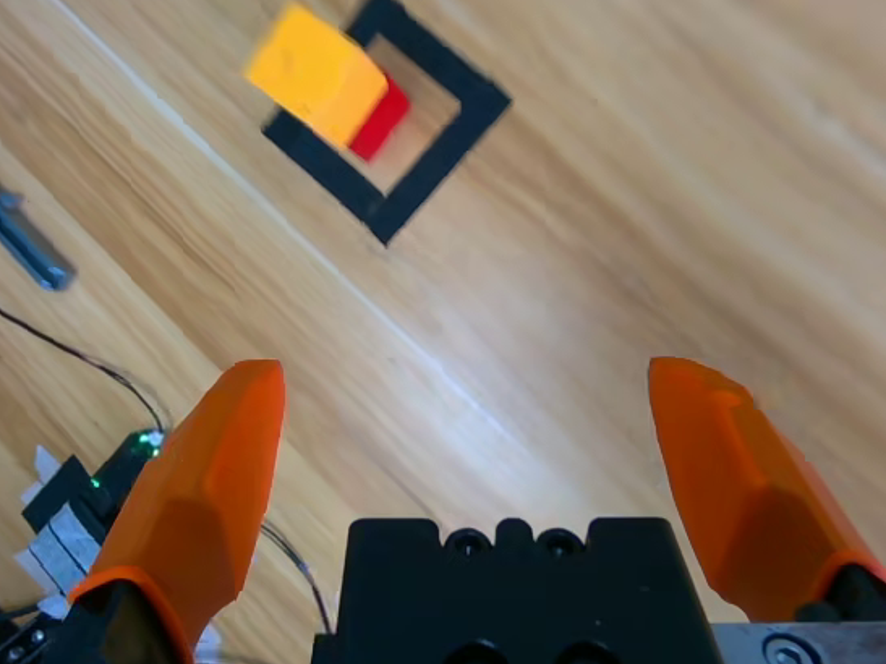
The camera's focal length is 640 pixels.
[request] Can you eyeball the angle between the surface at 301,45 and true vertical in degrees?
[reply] 85
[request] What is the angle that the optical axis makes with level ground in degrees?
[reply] 78
